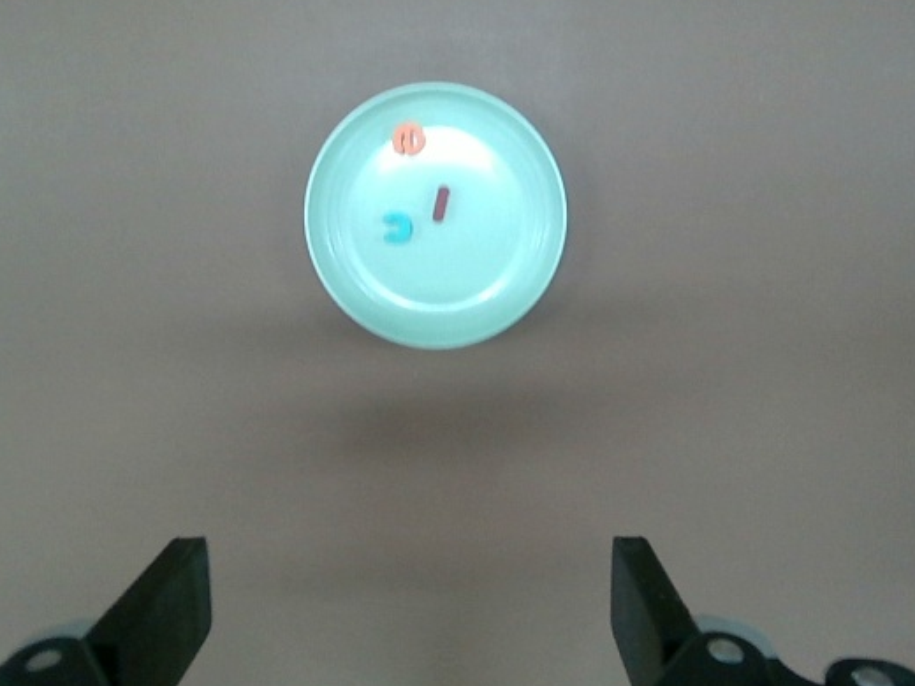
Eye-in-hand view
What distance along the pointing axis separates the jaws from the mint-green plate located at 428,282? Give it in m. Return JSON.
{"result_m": 0.380}
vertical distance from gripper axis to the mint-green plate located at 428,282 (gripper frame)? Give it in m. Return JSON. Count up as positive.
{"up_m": 0.039}
